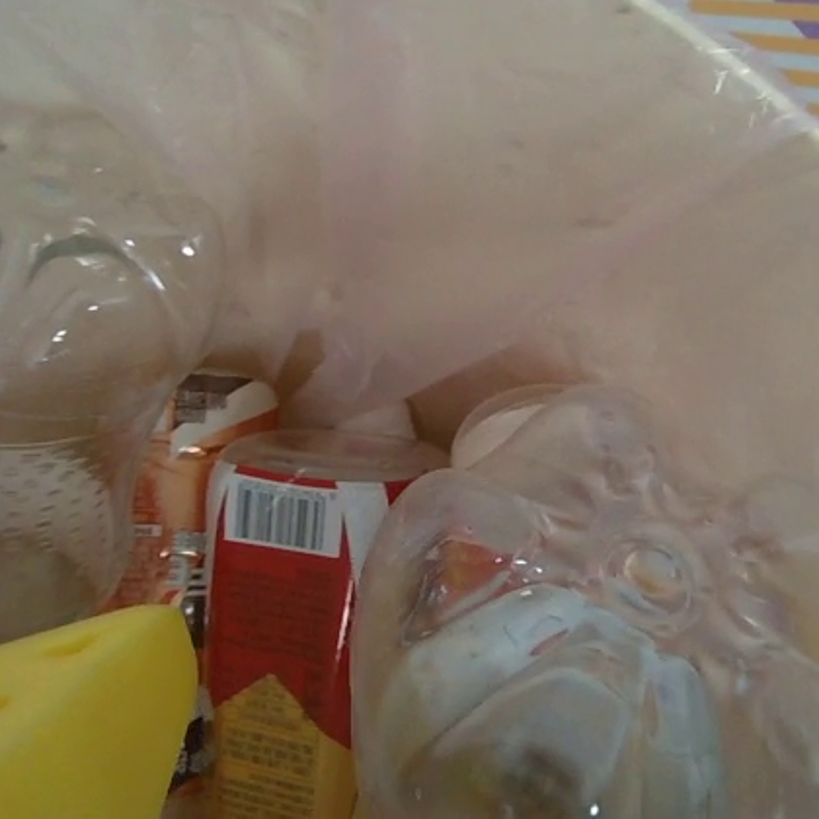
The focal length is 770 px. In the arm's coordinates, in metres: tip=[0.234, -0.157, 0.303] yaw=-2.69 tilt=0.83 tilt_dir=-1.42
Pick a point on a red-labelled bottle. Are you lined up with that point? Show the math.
Red-labelled bottle: at (285, 605)
Spot straight below the gripper: (387, 626)
Gap right in the image ≈ -0.024 m
Gap up in the image ≈ 0.005 m
Image right, in the arm's axes = (cos(yaw), sin(yaw)) = (cos(-2.69), sin(-2.69)) = (-0.900, -0.436)
Image up, in the arm's axes = (-sin(yaw), cos(yaw)) = (0.436, -0.900)
Move = gap right × image right + gap up × image up = -0.024 × (-0.900, -0.436) + 0.005 × (0.436, -0.900) = (0.024, 0.006) m
Goal = tip + move = (0.234, -0.157) + (0.024, 0.006) = (0.258, -0.151) m
Distance to move = √(0.024² + 0.006²) = 0.025 m
Lined up (within 0.02 m)? 0.025 ≥ 0.02, so no
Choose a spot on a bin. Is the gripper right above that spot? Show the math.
Bin: at (812, 254)
Spot straight below the gripper: (387, 626)
Gap right in the image ≈ 0.066 m
Gap up in the image ≈ 0.069 m
Image right, in the arm's axes = (cos(yaw), sin(yaw)) = (cos(-2.69), sin(-2.69)) = (-0.900, -0.436)
Image up, in the arm's axes = (-sin(yaw), cos(yaw)) = (0.436, -0.900)
Move = gap right × image right + gap up × image up = 0.066 × (-0.900, -0.436) + 0.069 × (0.436, -0.900) = (-0.029, -0.091) m
Goal = tip + move = (0.234, -0.157) + (-0.029, -0.091) = (0.205, -0.248) m
Distance to move = √((-0.029)² + (-0.091)²) = 0.096 m
Lined up (within 0.02 m)? 0.096 ≥ 0.02, so no
